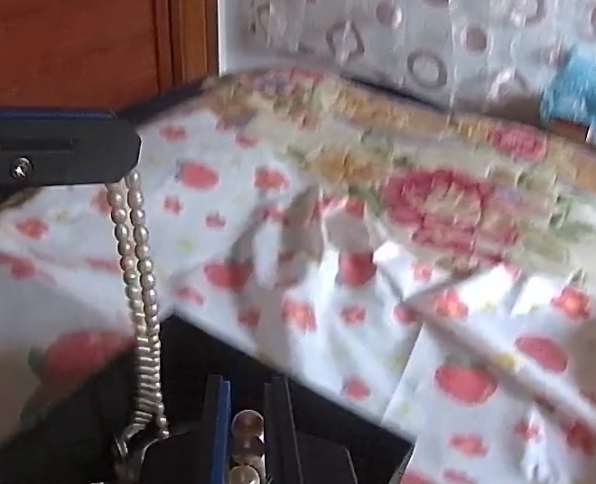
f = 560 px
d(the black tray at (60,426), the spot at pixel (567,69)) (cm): 193.0
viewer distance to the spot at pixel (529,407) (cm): 59.6
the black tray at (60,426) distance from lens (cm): 21.1
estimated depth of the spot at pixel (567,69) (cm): 169.5
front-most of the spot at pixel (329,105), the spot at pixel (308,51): spot at pixel (329,105)
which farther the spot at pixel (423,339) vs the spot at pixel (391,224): spot at pixel (391,224)
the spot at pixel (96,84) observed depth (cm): 109.8
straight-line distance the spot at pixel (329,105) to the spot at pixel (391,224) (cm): 46.4
